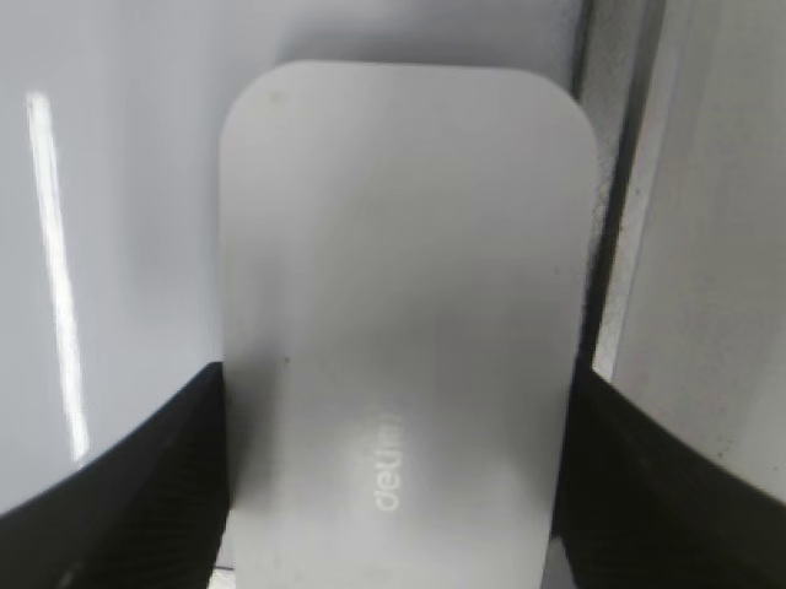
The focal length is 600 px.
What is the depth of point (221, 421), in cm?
10.2
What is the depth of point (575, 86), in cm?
12.0
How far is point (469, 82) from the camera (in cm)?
9.6
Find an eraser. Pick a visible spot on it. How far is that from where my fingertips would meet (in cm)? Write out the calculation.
Where the fingertips would meet: pixel (390, 398), depth ≈ 12.1 cm
Eraser: pixel (405, 246), depth ≈ 9.9 cm
Forward = object depth − fingertip depth = 9.9 − 12.1 = -2.2 cm
Right of the fingertips ≈ 0.3 cm
Down from the fingertips ≈ -3.0 cm
Straight-line distance = √(forward² + right² + down²) = √((-2.2)² + 0.3² + (-3.0)²) = 3.7 cm
